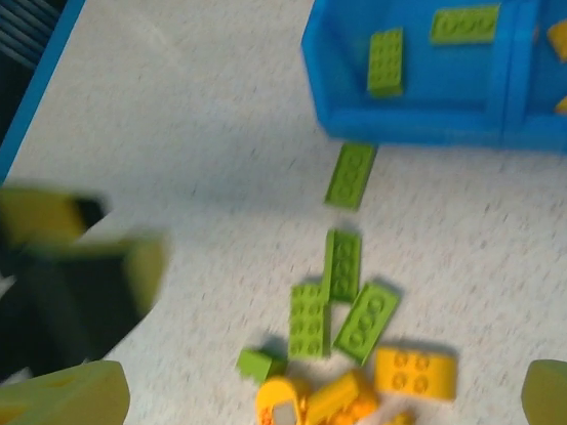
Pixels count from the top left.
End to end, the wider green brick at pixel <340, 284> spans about 6.1 centimeters.
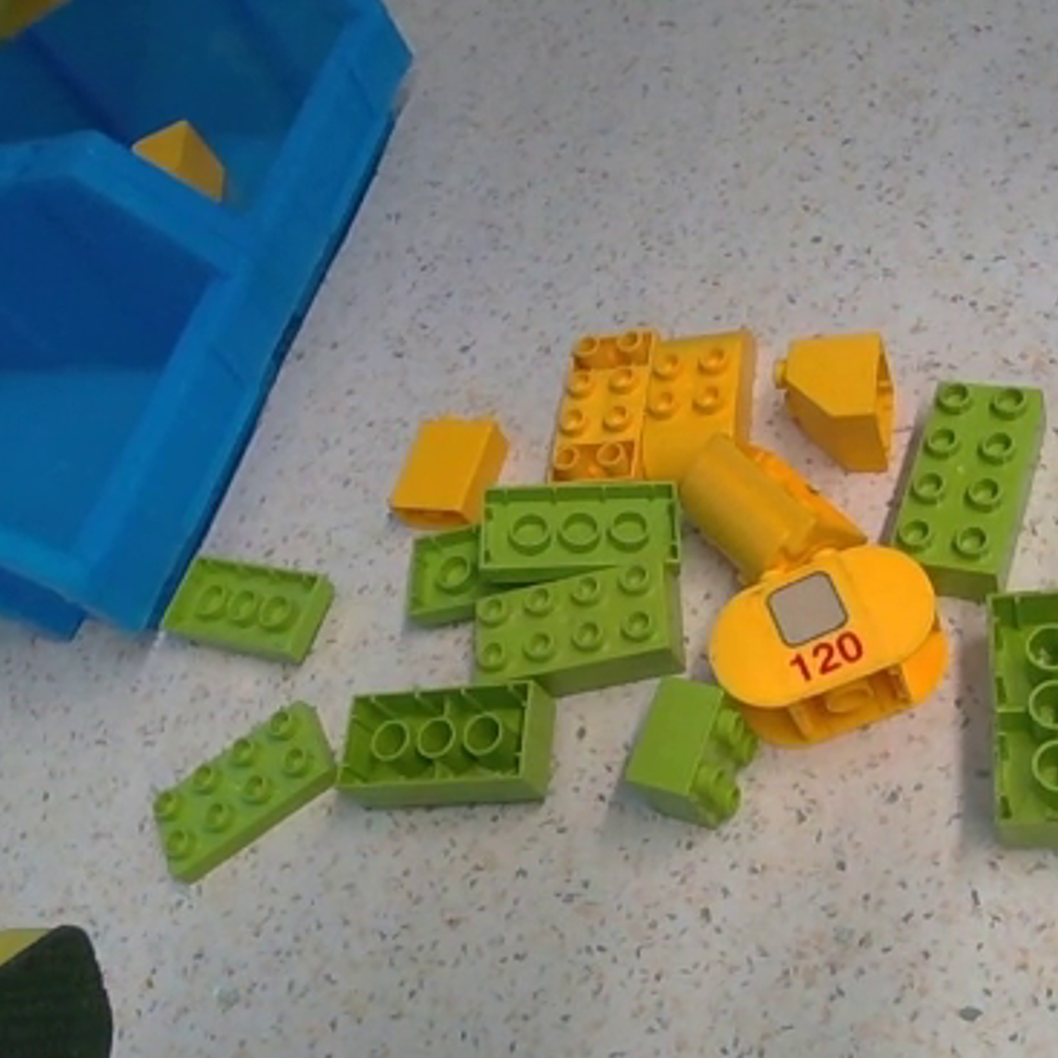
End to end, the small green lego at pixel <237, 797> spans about 6.5 centimeters.
